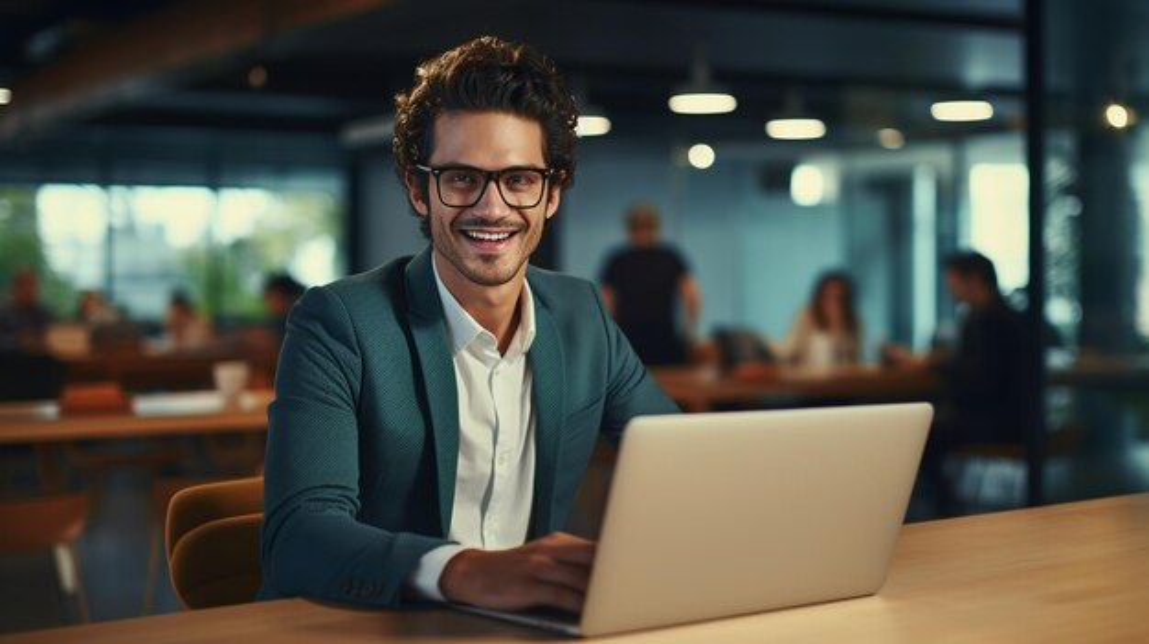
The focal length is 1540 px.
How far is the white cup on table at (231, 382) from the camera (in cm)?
583.2
